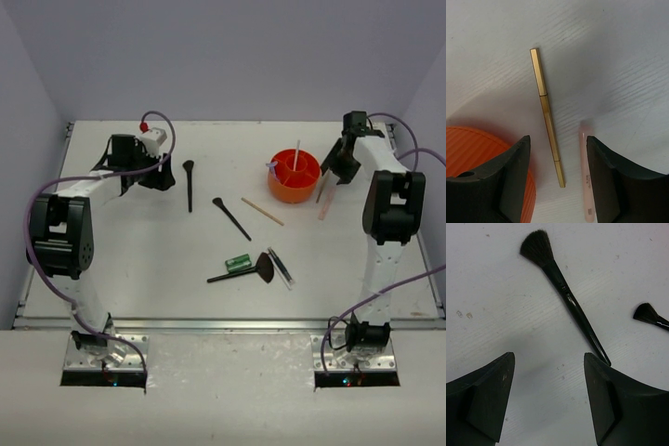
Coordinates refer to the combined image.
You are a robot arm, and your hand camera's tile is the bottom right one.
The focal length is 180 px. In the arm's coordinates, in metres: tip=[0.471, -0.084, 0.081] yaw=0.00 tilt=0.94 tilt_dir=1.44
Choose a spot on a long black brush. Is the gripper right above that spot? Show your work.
Long black brush: pixel (563, 292)
Going straight down, the gripper lands at: (540, 353)
Offset right in the image ~ 0.027 m
Offset up in the image ~ 0.074 m
Image right, in the arm's axes = (cos(yaw), sin(yaw)) = (cos(0.00), sin(0.00)) = (1.000, 0.000)
Image up, in the arm's axes = (-sin(yaw), cos(yaw)) = (0.000, 1.000)
Move = offset right * image right + offset up * image up = 0.027 * (1.000, 0.000) + 0.074 * (0.000, 1.000) = (0.027, 0.074) m
New position = tip + move = (0.471, -0.084) + (0.027, 0.074) = (0.498, -0.010) m
Length of the move = sqrt(0.027**2 + 0.074**2) = 0.079 m
Lined up (within 0.02 m)? 0.079 >= 0.02, so no
